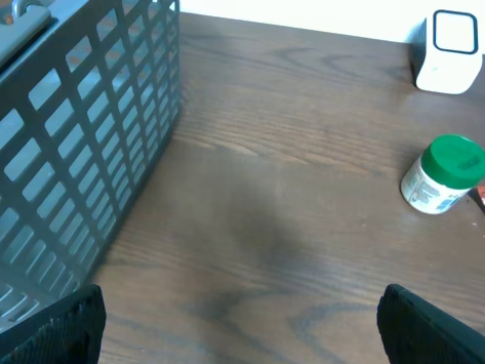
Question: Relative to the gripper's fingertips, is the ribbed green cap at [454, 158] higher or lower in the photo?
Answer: Higher

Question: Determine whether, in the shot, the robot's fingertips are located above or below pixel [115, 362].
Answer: Above

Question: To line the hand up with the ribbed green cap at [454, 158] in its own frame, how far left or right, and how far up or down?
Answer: Right 24.2 centimeters; down 6.5 centimeters

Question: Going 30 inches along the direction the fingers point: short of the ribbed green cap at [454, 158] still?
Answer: No

